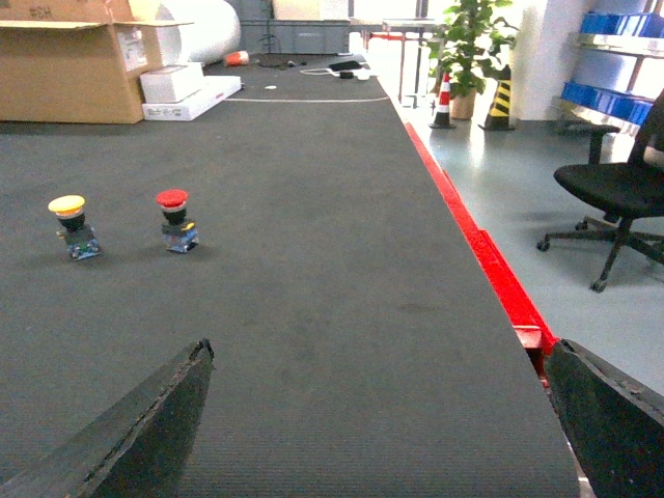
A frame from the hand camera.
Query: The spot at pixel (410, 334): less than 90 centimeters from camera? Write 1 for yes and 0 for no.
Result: 1
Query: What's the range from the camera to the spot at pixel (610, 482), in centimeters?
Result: Depth: 8.0 centimeters.
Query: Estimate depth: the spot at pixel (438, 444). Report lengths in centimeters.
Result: Estimated at 32.7 centimeters.
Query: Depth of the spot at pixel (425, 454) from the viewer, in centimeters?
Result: Its depth is about 32.1 centimeters.
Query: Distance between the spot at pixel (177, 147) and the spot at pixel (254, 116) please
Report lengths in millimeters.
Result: Approximately 351 millimeters.
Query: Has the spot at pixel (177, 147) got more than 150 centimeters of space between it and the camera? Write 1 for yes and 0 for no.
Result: 0
